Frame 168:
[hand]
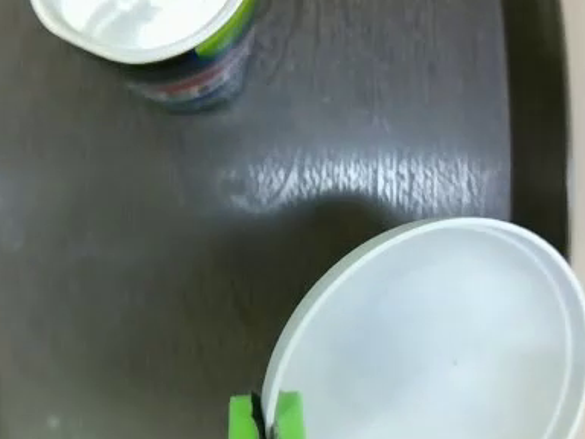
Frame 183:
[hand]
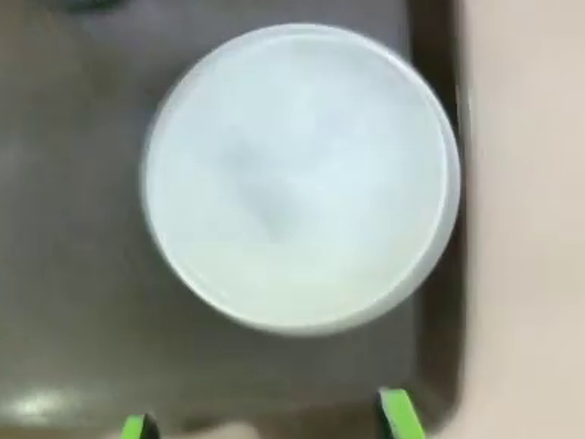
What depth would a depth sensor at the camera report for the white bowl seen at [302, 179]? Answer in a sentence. From the viewpoint of this photo, the white bowl seen at [302, 179] is 0.203 m away.
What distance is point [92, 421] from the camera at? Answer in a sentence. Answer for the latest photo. Judging by eye, point [92, 421] is 0.267 m from the camera.
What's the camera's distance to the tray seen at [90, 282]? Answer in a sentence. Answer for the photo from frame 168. Measured from the camera, the tray seen at [90, 282] is 0.225 m away.
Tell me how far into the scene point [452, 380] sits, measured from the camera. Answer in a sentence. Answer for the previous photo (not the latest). The camera depth at point [452, 380] is 0.154 m.
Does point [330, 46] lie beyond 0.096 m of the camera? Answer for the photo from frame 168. yep
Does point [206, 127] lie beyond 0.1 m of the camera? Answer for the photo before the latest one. yep
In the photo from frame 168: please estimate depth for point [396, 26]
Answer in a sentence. In camera coordinates, point [396, 26] has a depth of 0.222 m.
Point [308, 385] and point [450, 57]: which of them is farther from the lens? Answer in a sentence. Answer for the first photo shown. Comparing point [450, 57] and point [308, 385], the more distant object is point [450, 57].
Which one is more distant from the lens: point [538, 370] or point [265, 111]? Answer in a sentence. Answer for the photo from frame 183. Of the two, point [538, 370] and point [265, 111], the farther is point [538, 370].
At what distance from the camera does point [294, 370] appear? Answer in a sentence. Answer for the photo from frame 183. Looking through the camera, point [294, 370] is about 0.270 m away.
